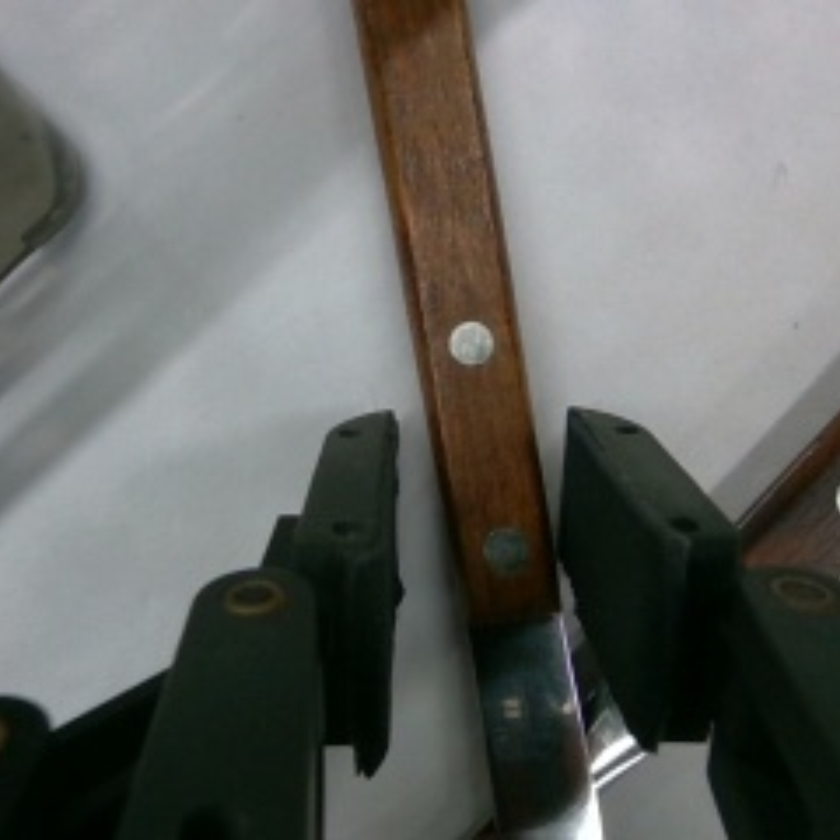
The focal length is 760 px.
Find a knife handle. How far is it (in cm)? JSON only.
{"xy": [439, 288], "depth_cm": 10.2}
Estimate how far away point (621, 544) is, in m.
0.08
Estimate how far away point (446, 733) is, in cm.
10.7
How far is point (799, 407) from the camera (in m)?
0.11
